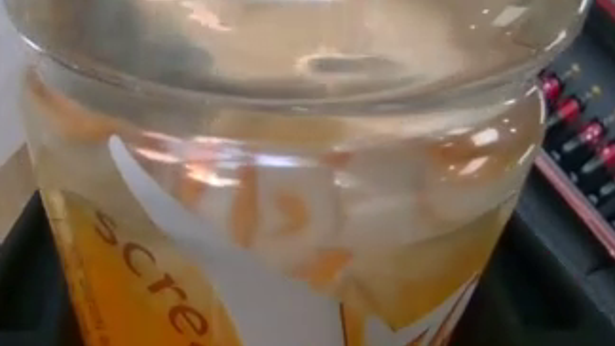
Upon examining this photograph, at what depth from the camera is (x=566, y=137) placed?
1.739m

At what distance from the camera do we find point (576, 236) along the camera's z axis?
5.985 feet

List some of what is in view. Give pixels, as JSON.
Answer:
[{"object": "bottle", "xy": [295, 187]}]

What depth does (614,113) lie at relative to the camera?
1.703m

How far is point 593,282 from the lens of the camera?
189.8cm
